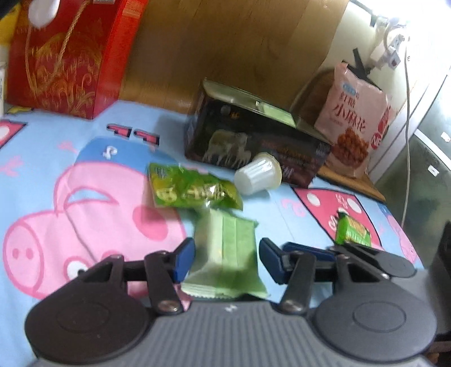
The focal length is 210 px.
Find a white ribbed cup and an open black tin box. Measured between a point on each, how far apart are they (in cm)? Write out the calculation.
White ribbed cup: at (257, 174), depth ≈ 23.2 cm
Open black tin box: at (254, 143), depth ≈ 25.4 cm
Difference in the image plane ≈ 4.1 cm
Depth difference = 25.4 - 23.2 = 2.2 cm
Straight-line distance = √(difference in the image plane² + depth difference²) = √(4.1² + 2.2²) = 4.7 cm
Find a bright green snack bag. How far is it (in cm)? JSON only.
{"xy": [195, 190], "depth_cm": 19.0}
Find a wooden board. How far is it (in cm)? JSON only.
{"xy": [239, 45], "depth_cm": 31.5}
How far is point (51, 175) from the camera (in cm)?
14.4
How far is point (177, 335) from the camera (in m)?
0.047
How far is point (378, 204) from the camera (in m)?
0.453
